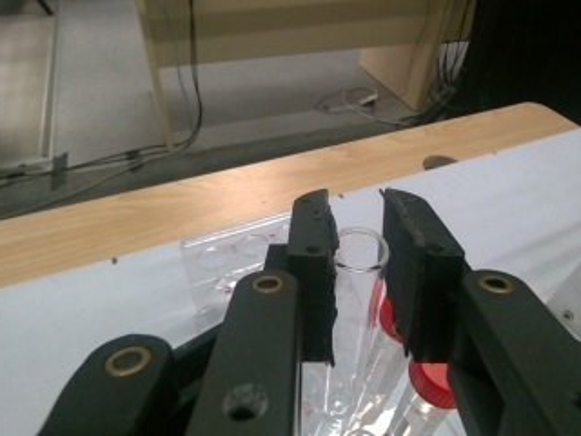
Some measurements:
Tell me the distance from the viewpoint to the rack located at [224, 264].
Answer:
22 cm
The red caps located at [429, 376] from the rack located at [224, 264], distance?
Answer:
14 cm
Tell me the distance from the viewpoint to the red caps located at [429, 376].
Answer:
10 cm
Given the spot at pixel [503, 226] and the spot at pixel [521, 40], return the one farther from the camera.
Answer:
The spot at pixel [521, 40]
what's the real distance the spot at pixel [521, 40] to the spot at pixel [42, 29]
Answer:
264 cm
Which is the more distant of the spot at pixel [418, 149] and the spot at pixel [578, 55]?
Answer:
The spot at pixel [578, 55]
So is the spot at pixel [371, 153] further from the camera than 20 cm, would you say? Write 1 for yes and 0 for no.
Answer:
1
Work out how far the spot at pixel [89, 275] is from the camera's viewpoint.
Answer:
30 cm
